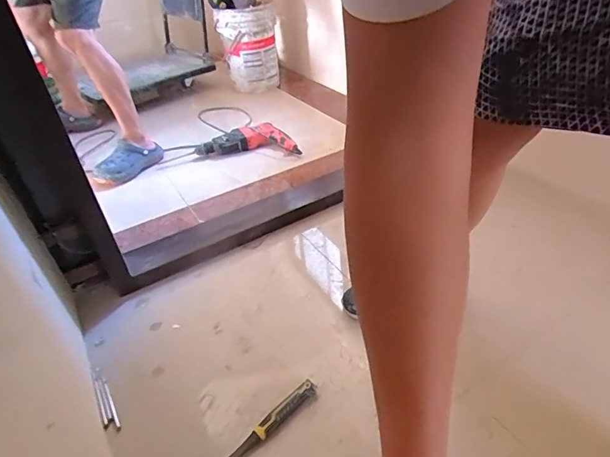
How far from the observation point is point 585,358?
936 millimetres

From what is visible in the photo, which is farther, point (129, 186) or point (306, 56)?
point (306, 56)

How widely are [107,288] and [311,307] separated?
1.851ft

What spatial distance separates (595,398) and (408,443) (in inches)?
32.28

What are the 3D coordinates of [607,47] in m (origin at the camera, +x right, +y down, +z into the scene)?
(0.339, -0.203, 0.458)

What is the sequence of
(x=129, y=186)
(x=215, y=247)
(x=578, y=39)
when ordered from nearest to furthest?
(x=578, y=39)
(x=215, y=247)
(x=129, y=186)

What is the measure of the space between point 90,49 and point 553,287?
1572mm

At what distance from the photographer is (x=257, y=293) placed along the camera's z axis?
1077 millimetres

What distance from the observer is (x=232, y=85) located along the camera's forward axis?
81.47 inches

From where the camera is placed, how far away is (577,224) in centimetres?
104.6

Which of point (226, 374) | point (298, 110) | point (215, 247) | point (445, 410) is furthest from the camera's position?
point (298, 110)

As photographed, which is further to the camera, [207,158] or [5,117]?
[207,158]

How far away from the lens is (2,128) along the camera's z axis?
0.746 meters

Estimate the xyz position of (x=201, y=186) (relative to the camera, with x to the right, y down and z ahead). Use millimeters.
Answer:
(-362, -147, 1493)

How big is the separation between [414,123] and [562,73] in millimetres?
347

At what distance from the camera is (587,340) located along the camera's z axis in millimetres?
956

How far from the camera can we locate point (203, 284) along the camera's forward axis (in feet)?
3.643

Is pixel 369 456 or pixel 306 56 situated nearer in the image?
pixel 369 456

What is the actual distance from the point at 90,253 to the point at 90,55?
72.8 cm

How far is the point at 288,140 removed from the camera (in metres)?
1.610

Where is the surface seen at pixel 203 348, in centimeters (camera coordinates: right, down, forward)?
(-23.0, 27.2, 96.1)

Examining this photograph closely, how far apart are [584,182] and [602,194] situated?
2.17 inches

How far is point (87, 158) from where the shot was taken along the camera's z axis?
161.8 centimetres
